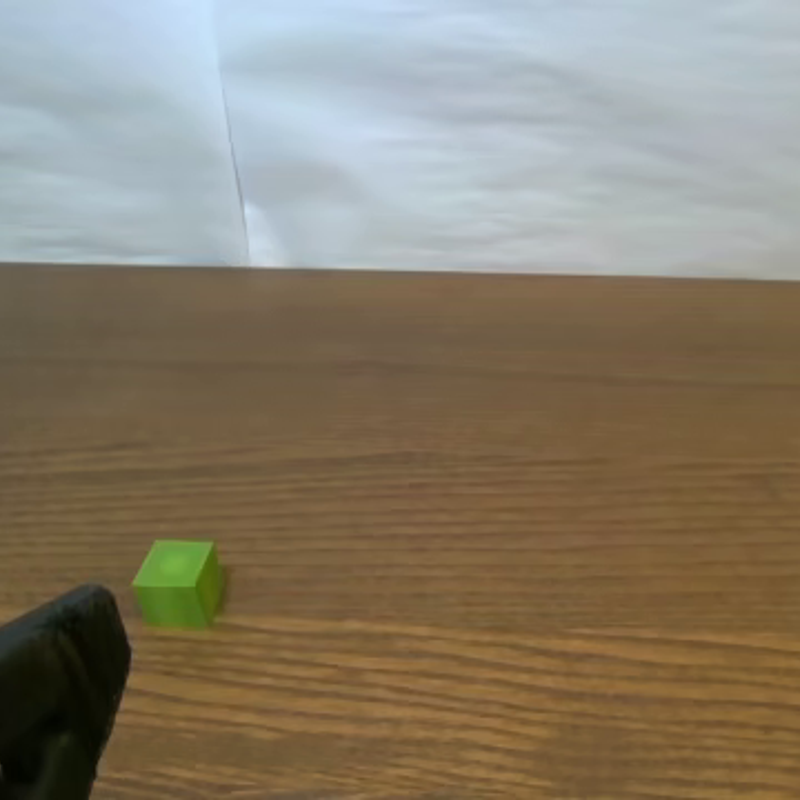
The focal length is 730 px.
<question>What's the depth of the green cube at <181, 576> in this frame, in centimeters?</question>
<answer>29.7 centimeters</answer>
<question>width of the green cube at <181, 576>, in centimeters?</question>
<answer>3.5 centimeters</answer>
